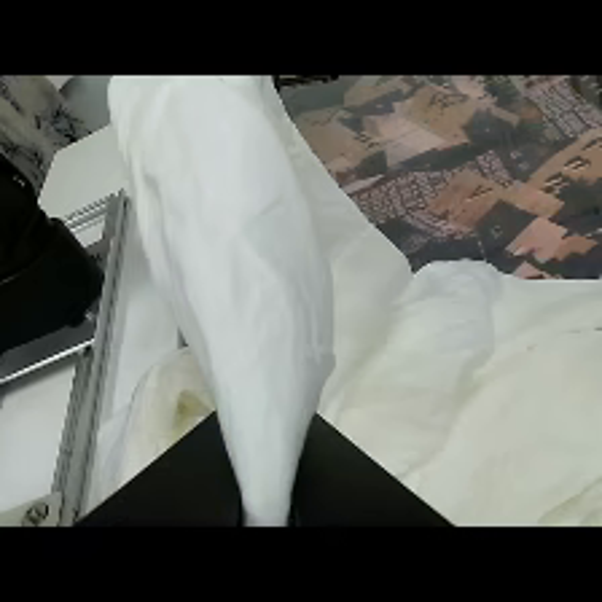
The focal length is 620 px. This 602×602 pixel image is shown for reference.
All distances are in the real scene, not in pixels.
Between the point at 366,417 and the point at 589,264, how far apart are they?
0.184 meters

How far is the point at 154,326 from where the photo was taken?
0.601 meters

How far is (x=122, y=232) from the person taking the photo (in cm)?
78.0

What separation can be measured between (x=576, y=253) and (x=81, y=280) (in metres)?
0.460

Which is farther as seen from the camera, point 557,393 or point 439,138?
point 439,138

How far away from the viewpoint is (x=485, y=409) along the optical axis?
1.190ft

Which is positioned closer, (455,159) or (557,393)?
(557,393)

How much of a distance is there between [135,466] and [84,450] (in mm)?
123

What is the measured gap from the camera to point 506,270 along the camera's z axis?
44.4 cm

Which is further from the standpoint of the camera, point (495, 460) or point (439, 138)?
point (439, 138)

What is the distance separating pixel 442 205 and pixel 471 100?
0.179 meters

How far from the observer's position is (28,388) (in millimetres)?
622

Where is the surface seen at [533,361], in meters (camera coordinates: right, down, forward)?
(0.164, 0.016, 0.372)

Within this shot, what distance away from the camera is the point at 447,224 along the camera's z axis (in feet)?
1.672

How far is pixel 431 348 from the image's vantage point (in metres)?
0.394

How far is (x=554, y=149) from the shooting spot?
520 mm

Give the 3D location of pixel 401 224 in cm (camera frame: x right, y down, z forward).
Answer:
(12.2, -9.6, 53.6)

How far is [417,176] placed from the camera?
58.0 centimetres

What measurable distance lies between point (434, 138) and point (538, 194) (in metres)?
0.162

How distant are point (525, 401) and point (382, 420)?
0.272ft

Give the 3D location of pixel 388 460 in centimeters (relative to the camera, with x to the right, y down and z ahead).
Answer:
(7.6, 7.5, 36.7)
